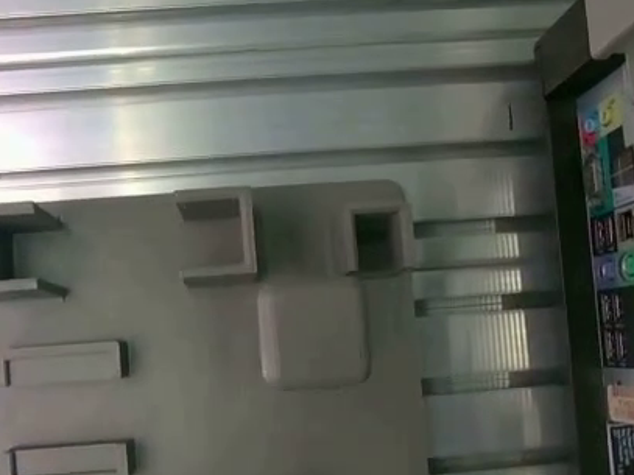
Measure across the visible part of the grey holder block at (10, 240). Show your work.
Physical span ≈ 4.0 cm
Endpoints: (8, 204), (14, 298)
Apparent span = √((14 - 8)² + (298 - 204)²) = 94 px
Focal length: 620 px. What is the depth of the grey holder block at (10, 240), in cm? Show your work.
Depth = focal length · physical span / apparent span = 620 · 4.0 / 94 = 26.4 cm
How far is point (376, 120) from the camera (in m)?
0.31
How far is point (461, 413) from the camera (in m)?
0.31
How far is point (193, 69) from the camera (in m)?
0.31
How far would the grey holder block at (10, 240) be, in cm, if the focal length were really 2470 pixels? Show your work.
Depth = focal length · physical span / apparent span = 2470 · 4.0 / 94 = 105.1 cm
